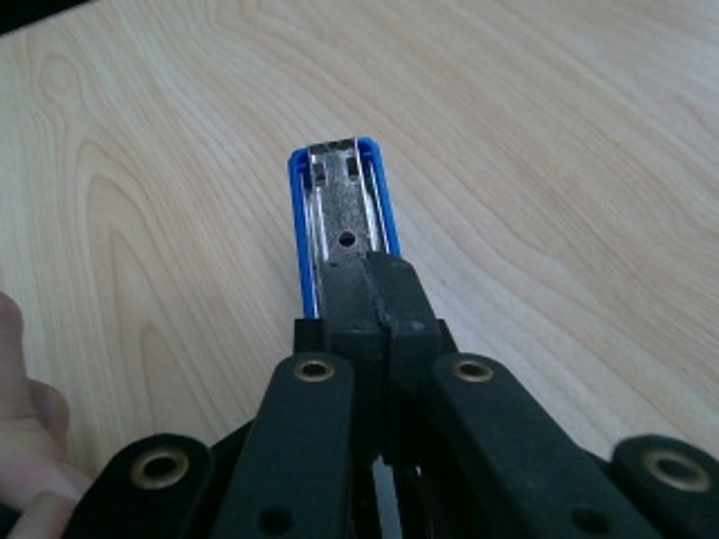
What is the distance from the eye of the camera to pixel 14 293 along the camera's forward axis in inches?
7.02

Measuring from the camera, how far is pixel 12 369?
8.6 centimetres

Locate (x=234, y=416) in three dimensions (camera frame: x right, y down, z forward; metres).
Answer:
(-0.038, 0.044, 0.145)

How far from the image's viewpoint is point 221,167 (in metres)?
0.21

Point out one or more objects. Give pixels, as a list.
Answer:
- stapler (344, 221)

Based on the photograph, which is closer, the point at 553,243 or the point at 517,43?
the point at 553,243

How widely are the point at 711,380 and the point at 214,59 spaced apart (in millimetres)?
252

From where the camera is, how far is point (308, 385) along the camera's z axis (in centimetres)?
6.9

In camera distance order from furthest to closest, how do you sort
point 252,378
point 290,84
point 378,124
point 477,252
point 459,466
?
point 290,84 → point 378,124 → point 477,252 → point 252,378 → point 459,466

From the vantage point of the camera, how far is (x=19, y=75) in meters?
0.27

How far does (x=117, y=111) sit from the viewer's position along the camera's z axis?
237mm

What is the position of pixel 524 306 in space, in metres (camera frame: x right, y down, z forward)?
(0.052, 0.012, 0.158)

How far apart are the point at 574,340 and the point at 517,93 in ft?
0.39

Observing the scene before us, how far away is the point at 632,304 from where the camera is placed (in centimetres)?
15.6

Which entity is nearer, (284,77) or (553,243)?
(553,243)

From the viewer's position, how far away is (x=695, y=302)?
0.15 m

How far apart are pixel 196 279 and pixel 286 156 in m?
0.07

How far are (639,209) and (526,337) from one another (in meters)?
0.07
